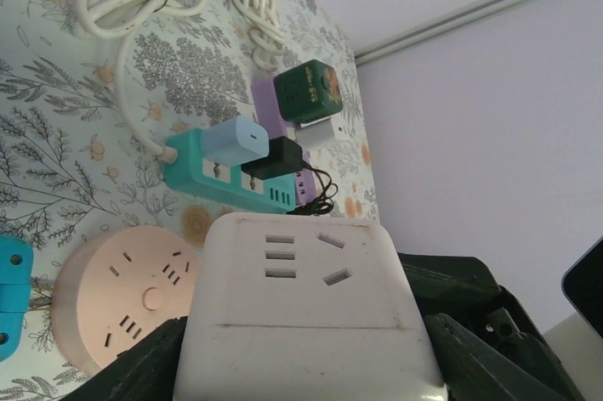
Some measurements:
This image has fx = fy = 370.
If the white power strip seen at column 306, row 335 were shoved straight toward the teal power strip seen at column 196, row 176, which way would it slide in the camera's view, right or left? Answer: Left
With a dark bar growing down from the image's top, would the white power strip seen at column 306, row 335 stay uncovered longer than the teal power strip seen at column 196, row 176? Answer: Yes
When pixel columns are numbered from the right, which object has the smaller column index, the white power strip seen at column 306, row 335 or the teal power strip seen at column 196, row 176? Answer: The white power strip
